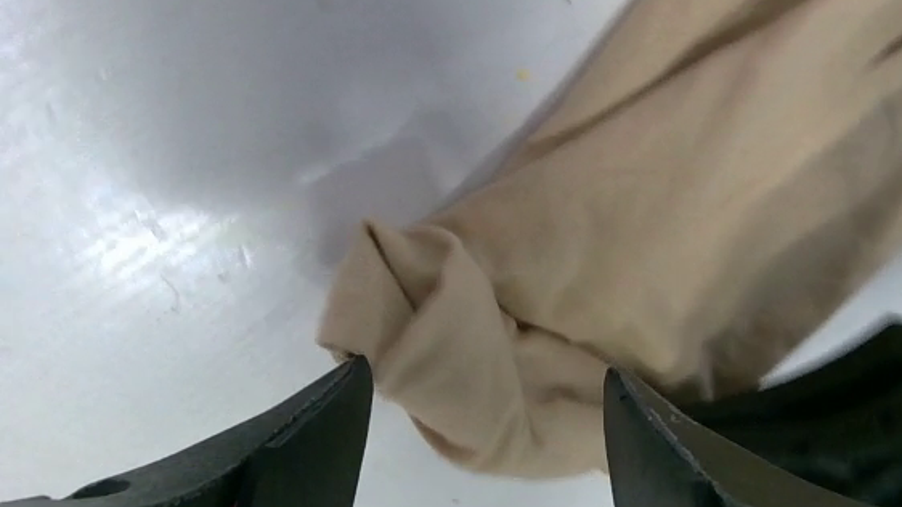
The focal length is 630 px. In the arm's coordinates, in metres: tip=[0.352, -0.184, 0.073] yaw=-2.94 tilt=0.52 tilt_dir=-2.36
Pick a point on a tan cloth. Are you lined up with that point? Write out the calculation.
Tan cloth: pixel (811, 76)
Going straight down, the gripper lands at: (439, 306)
Gap right in the image ≈ 0.138 m
Gap up in the image ≈ 0.045 m
Image right, in the arm's axes = (cos(yaw), sin(yaw)) = (cos(-2.94), sin(-2.94)) = (-0.980, -0.200)
Image up, in the arm's axes = (-sin(yaw), cos(yaw)) = (0.200, -0.980)
Move = gap right × image right + gap up × image up = 0.138 × (-0.980, -0.200) + 0.045 × (0.200, -0.980) = (-0.126, -0.072) m
New position = tip + move = (0.352, -0.184) + (-0.126, -0.072) = (0.226, -0.256) m
Distance to move = √((-0.126)² + (-0.072)²) = 0.145 m
Lined up (within 0.02 m)? 0.145 ≥ 0.02, so no
